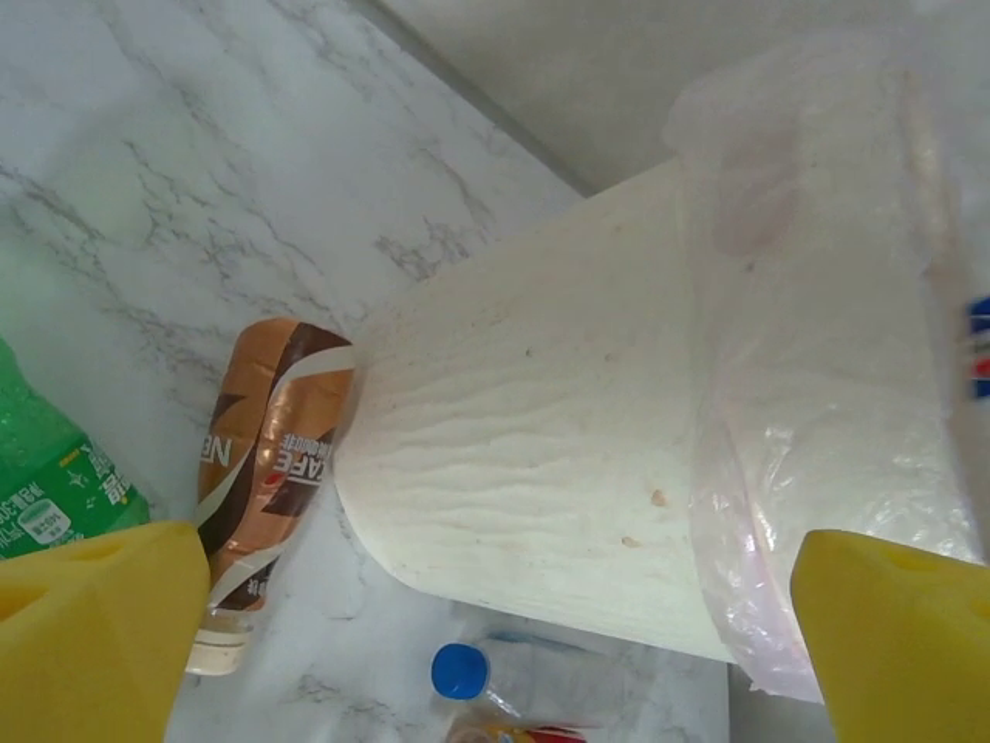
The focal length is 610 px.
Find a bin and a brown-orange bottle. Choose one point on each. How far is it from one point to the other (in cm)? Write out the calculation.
Bin: at (588, 449), depth ≈ 22.2 cm
Brown-orange bottle: at (271, 466), depth ≈ 27.4 cm
Difference across the image ≈ 13.6 cm
Depth difference = 27.4 - 22.2 = 5.2 cm
Straight-line distance = sqrt(difference across the image^2 + depth difference^2) = sqrt(13.6^2 + 5.2^2) = 14.6 cm
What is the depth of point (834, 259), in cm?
16.3
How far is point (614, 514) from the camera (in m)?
0.218
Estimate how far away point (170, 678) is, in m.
0.088
